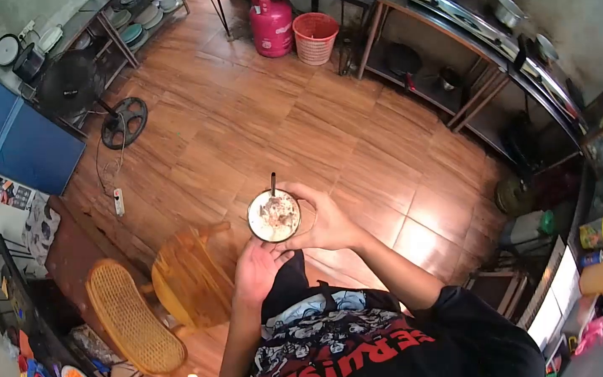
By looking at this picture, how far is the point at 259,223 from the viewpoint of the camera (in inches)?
14.66

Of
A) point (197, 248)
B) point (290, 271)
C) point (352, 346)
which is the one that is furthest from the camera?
point (197, 248)

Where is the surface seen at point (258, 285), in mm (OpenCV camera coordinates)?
(-78, 183, 460)

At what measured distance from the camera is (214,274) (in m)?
1.03

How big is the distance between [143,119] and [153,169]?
45.1 cm

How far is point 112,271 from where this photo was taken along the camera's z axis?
2.474ft

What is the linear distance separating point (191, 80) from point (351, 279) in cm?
184.8

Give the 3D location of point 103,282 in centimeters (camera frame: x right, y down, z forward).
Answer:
(-70.7, 34.7, 69.0)

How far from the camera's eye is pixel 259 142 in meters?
1.69

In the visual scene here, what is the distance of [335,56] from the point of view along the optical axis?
1.78 m

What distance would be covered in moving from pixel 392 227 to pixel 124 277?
1.48 meters

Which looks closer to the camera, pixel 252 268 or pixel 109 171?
pixel 252 268

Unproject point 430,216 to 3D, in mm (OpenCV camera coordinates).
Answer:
(855, 183, 1562)

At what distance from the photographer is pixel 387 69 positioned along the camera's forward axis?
1671 mm

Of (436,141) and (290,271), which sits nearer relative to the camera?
(290,271)

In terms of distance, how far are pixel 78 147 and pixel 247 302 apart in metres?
2.08

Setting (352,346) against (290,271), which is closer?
(352,346)

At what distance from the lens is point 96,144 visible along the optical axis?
1.62 metres

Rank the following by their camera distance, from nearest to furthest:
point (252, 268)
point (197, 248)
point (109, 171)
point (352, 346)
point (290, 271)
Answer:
point (352, 346)
point (252, 268)
point (290, 271)
point (197, 248)
point (109, 171)

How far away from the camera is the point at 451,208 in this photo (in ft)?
5.11

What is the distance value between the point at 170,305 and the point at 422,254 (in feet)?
4.79

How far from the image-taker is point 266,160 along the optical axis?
1635 mm

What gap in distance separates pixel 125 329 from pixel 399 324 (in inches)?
34.23
